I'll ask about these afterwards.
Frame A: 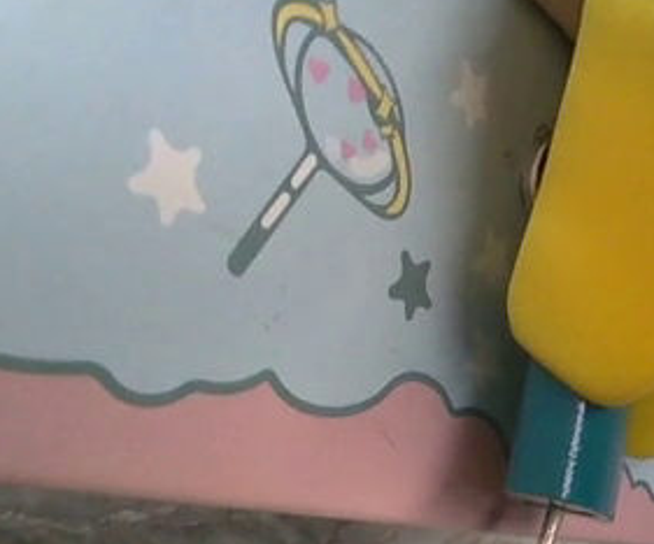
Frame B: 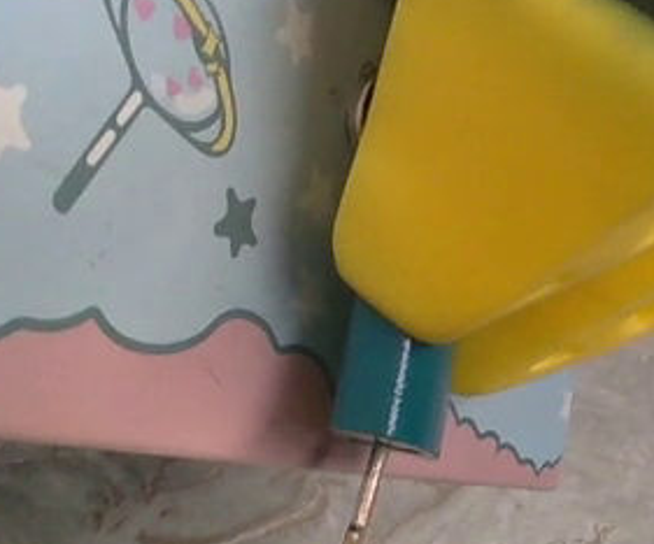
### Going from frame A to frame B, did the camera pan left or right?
right

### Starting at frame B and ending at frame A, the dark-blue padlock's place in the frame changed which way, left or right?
right

